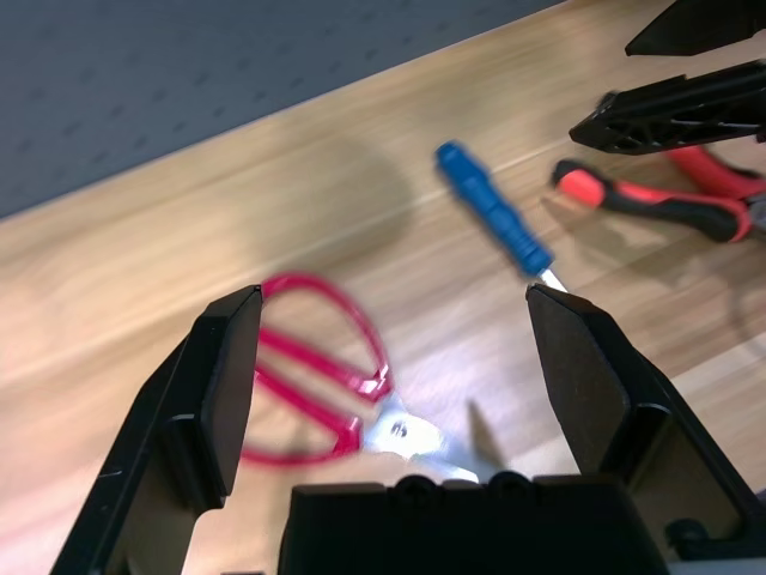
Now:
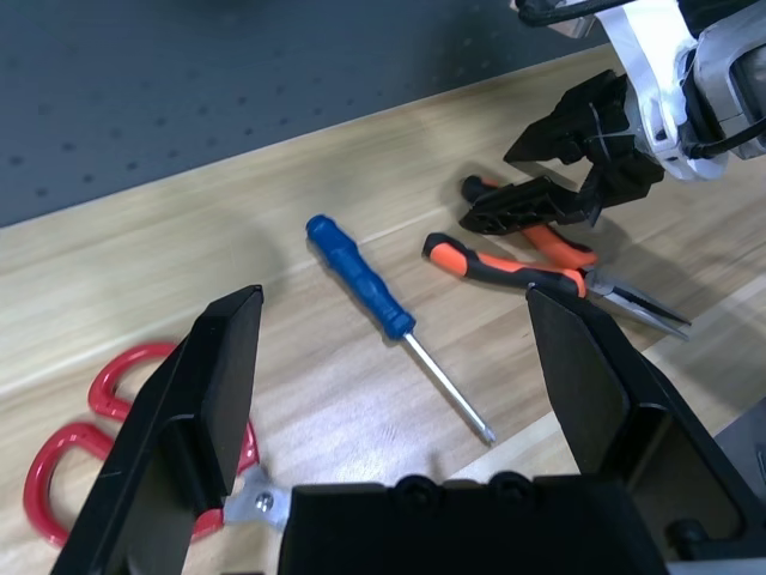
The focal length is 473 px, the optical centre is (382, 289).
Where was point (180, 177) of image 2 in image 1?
[304, 106]
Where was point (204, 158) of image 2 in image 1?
[328, 84]
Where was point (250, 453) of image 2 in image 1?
[384, 382]
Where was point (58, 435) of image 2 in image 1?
hidden
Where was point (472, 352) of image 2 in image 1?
[616, 292]
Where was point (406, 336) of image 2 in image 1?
[543, 272]
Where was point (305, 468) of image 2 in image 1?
[439, 400]
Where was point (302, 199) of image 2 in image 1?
[428, 125]
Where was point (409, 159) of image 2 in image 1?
[546, 76]
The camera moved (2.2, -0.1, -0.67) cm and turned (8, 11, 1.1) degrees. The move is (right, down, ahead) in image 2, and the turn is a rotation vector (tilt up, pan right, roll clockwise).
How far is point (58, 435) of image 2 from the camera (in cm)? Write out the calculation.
Match in image 1: hidden, so can't triangulate
Depth ≈ 20.9 cm
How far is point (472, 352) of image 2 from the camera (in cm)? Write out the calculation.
Match in image 1: (616, 292)
Lens distortion: small
With the camera's turn undone = (616, 292) rotated by (-8, -11, -1.1) degrees = (514, 353)
Disparity in x = 514 − 472 = 42 px
Pixels from centre = 514 − 382 = 132 px
Depth = (focal length × move right − pixels from centre × move ahead) ÷ disparity = (473 × 2.2 − 132 × (-0.67)) ÷ 42 = (1040.6 − (-88.44)) ÷ 42 = 1129.04 ÷ 42 = 26.9 cm
